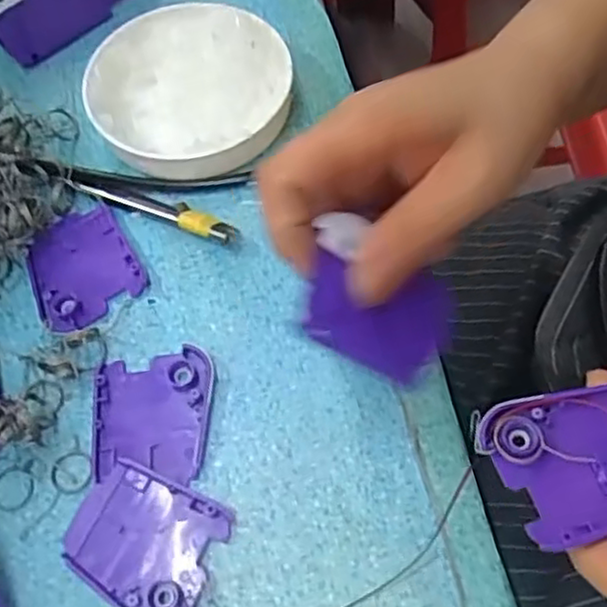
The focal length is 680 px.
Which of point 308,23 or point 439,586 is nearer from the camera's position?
point 439,586

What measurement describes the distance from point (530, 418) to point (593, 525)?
0.136 feet

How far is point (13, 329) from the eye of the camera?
324 millimetres

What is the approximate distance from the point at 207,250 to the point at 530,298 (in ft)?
0.749

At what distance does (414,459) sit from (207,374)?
98 millimetres

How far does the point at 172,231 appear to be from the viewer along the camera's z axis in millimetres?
338

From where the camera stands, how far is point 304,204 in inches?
9.11

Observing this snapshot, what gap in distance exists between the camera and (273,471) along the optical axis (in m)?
0.290

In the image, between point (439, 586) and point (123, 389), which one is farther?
point (123, 389)

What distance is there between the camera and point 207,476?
29.0cm

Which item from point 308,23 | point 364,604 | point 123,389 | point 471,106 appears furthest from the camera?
point 308,23

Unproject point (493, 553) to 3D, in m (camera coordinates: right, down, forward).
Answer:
(0.075, 0.099, 0.273)

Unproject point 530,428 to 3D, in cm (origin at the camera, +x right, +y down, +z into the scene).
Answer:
(8.3, 4.6, 25.3)

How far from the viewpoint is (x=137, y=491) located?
0.285 m

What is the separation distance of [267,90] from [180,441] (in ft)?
0.595

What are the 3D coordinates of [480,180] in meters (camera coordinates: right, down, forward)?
(0.061, -0.042, 0.236)

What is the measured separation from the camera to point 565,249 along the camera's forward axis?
467mm

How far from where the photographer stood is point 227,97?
35.3 centimetres

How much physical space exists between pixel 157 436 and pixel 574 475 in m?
0.167

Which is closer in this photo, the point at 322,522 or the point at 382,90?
the point at 382,90

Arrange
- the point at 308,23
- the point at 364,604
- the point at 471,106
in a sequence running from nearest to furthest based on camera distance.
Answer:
the point at 471,106, the point at 364,604, the point at 308,23

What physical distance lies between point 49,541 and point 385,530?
0.138 m

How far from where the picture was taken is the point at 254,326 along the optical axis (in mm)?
319
